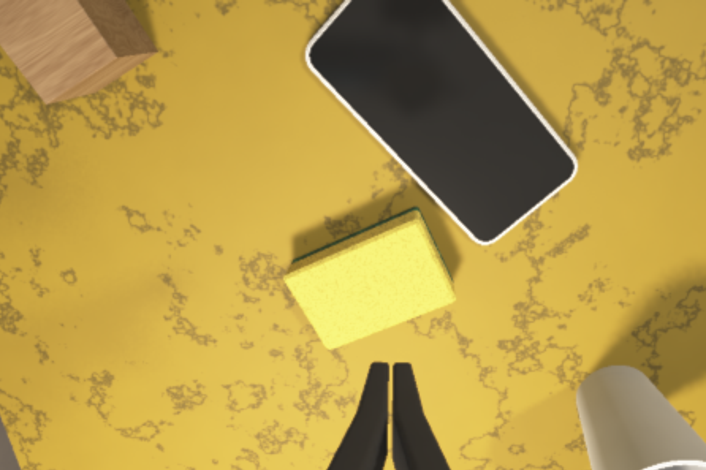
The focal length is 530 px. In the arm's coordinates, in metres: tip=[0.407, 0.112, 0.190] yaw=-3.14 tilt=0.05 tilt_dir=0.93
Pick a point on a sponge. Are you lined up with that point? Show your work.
Sponge: at (371, 279)
Spot straight below the gripper: (405, 165)
Error right in the picture ≈ -0.018 m
Error up in the picture ≈ -0.061 m
Picture right, in the arm's axes = (cos(yaw), sin(yaw)) = (cos(-3.14), sin(-3.14)) = (-1.000, -0.002)
Picture up, in the arm's axes = (-sin(yaw), cos(yaw)) = (0.002, -1.000)
Move = error right * picture right + error up * picture up = -0.018 * (-1.000, -0.002) + (-0.061) * (0.002, -1.000) = (0.018, 0.061) m
Target = tip + move = (0.407, 0.112) + (0.018, 0.061) = (0.425, 0.173) m
Distance to move = sqrt(0.018^2 + 0.061^2) = 0.064 m
Lined up (within 0.02 m)? 0.064 >= 0.02, so no
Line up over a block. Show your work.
Block: at (68, 43)
Spot straight below the gripper: (405, 165)
Error right in the picture ≈ -0.150 m
Error up in the picture ≈ 0.059 m
Picture right, in the arm's axes = (cos(yaw), sin(yaw)) = (cos(-3.14), sin(-3.14)) = (-1.000, -0.002)
Picture up, in the arm's axes = (-sin(yaw), cos(yaw)) = (0.002, -1.000)
Move = error right * picture right + error up * picture up = -0.150 * (-1.000, -0.002) + 0.059 * (0.002, -1.000) = (0.150, -0.059) m
Target = tip + move = (0.407, 0.112) + (0.150, -0.059) = (0.557, 0.053) m
Distance to move = sqrt(0.150^2 + (-0.059)^2) = 0.161 m
Lined up to begin with (within 0.02 m)? 0.161 >= 0.02, so no
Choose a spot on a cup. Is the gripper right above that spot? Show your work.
Cup: at (640, 445)
Spot straight below the gripper: (405, 165)
Error right in the picture ≈ 0.130 m
Error up in the picture ≈ -0.128 m
Picture right, in the arm's axes = (cos(yaw), sin(yaw)) = (cos(-3.14), sin(-3.14)) = (-1.000, -0.002)
Picture up, in the arm's axes = (-sin(yaw), cos(yaw)) = (0.002, -1.000)
Move = error right * picture right + error up * picture up = 0.130 * (-1.000, -0.002) + (-0.128) * (0.002, -1.000) = (-0.130, 0.128) m
Target = tip + move = (0.407, 0.112) + (-0.130, 0.128) = (0.277, 0.240) m
Distance to move = sqrt((-0.130)^2 + 0.128^2) = 0.182 m
Lined up (within 0.02 m)? 0.182 >= 0.02, so no
